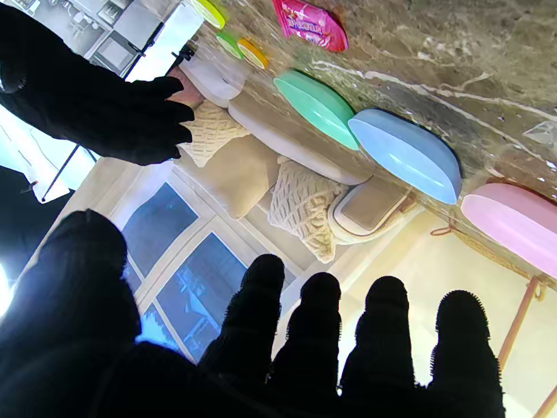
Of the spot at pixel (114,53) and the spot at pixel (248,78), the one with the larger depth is the spot at pixel (114,53).
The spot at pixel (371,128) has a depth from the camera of 315 mm.
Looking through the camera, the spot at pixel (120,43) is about 1694 mm away.
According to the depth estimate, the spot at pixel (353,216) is 646 mm from the camera.
